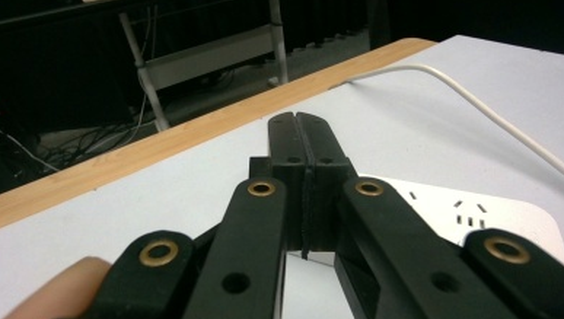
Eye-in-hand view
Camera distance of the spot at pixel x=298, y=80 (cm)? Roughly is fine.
51
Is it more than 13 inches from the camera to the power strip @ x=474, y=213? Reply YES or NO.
NO.
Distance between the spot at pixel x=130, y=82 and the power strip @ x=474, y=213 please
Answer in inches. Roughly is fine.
71
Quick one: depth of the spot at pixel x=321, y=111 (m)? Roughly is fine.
0.39
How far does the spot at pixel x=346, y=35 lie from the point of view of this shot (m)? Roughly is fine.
2.72
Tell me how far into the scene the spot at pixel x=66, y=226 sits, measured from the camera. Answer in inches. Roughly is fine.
11
